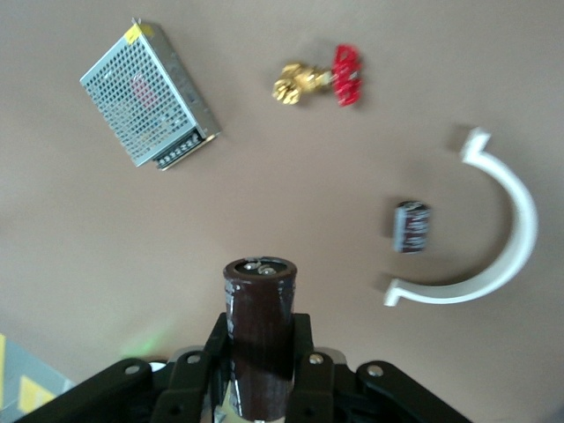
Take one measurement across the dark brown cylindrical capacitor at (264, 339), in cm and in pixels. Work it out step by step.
Actual size ≈ 2.5 cm
Opposite edges: (230, 339), (292, 339)
Size in pixels = 292 - 230 = 62 px
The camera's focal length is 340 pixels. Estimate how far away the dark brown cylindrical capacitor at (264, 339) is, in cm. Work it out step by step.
Depth = focal length · actual size / size in pixels = 340 · 2.5 / 62 = 13.7 cm
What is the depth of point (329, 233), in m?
0.389
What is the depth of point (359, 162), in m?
0.348
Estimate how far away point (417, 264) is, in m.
0.373
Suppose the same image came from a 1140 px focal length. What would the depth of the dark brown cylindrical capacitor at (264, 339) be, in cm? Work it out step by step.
Depth = focal length · actual size / size in pixels = 1140 · 2.5 / 62 = 46.0 cm
